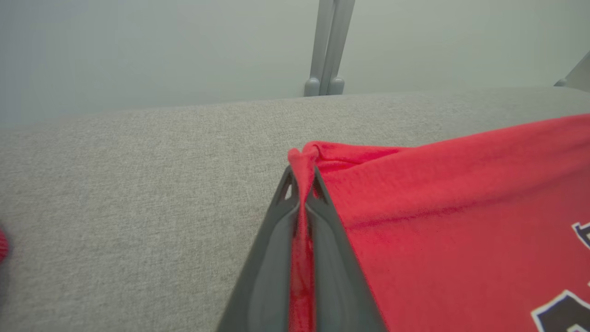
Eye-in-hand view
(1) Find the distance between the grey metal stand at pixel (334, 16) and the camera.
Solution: 0.469 metres
